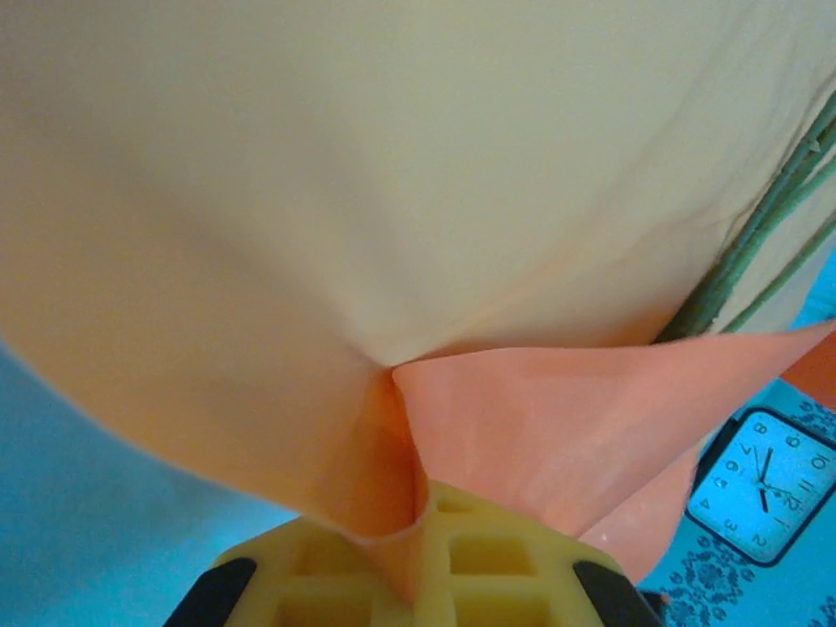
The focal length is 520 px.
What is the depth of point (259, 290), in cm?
7.4
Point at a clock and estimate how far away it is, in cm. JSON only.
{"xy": [764, 480], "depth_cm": 52.2}
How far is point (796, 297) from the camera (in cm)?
42.5
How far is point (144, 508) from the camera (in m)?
0.080
